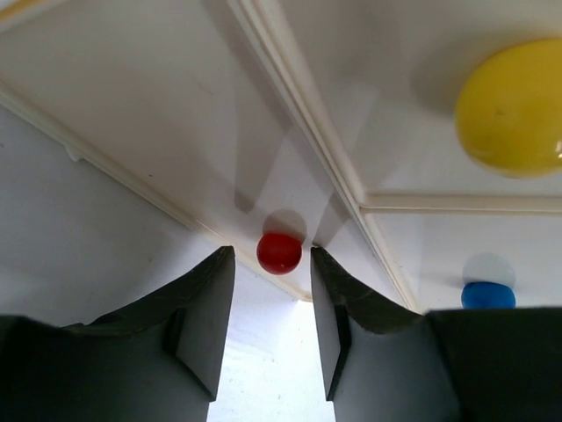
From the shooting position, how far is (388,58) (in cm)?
5.1

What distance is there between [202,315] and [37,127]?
0.072 m

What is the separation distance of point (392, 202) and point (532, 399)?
0.064m

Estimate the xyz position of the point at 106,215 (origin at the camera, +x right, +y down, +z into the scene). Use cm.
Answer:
(-6.1, 0.0, 11.8)

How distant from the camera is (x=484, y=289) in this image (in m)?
0.133

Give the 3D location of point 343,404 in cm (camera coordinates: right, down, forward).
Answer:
(1.3, 4.1, 7.4)

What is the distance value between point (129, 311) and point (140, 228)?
5.8 cm

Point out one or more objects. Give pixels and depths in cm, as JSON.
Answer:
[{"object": "small red knob", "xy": [279, 252], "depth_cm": 13.9}]

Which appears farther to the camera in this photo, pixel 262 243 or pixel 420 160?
pixel 262 243

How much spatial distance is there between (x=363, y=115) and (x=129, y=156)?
0.242 feet

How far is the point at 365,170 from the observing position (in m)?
0.080

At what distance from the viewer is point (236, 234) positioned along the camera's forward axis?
0.501 ft

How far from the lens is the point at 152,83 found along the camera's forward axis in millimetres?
69

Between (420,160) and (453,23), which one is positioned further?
(420,160)

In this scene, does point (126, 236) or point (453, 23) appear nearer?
point (453, 23)

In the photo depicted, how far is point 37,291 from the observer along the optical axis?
0.099 m

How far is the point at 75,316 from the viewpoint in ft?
0.359

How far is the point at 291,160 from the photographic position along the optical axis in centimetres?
8.4
